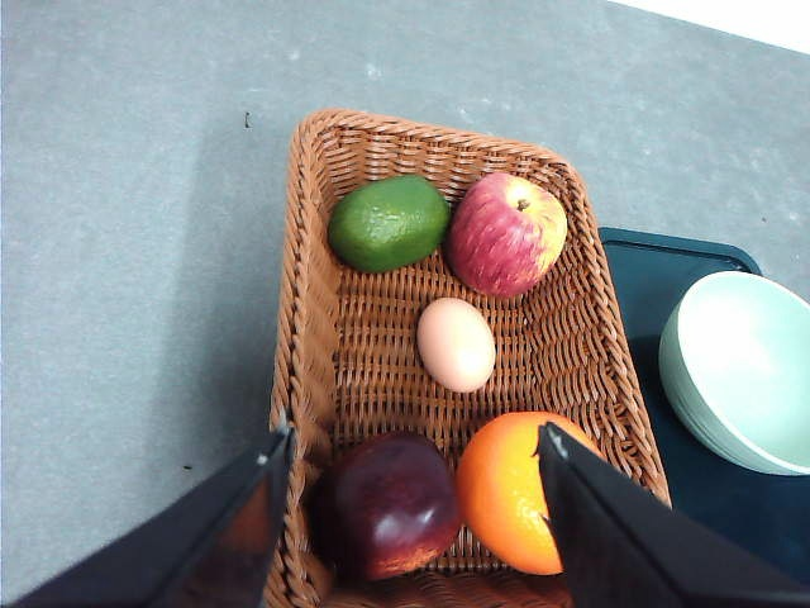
The camera is separated from the red apple at (x=510, y=227) by 33.4 cm.
From the image, the width of the red apple at (x=510, y=227) is estimated at 6.8 cm.
Between the orange at (x=501, y=499) and the basket at (x=349, y=380), the one more in the foreground is the orange.
